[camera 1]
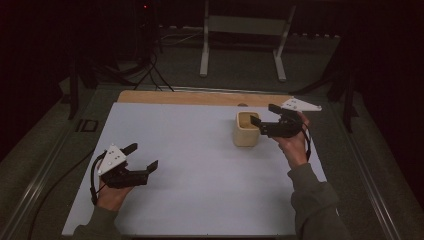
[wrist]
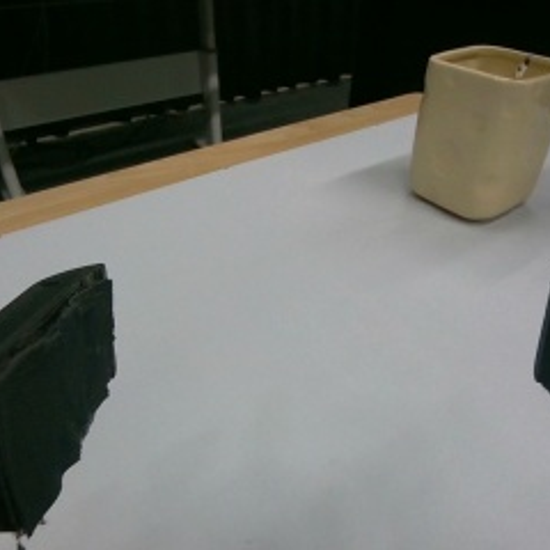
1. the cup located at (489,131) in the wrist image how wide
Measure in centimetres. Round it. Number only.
10
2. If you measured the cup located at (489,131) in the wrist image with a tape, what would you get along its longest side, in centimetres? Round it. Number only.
14
